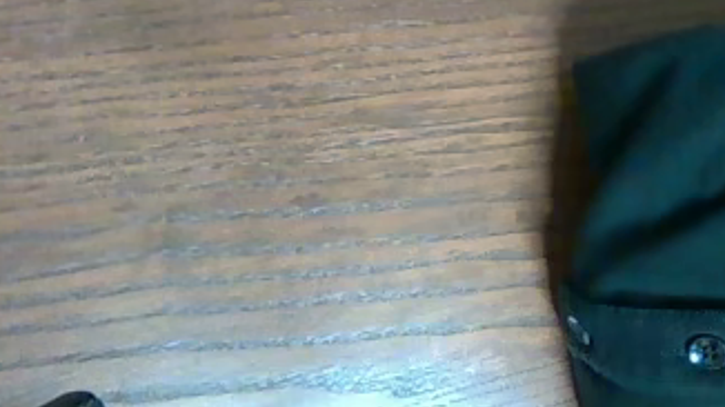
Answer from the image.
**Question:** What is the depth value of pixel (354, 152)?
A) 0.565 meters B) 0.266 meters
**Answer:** B)

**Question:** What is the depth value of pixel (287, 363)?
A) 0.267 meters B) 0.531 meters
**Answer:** A)

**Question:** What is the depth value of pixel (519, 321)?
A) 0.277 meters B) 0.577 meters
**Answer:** A)

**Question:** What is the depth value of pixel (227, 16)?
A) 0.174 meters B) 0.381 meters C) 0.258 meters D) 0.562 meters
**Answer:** C)

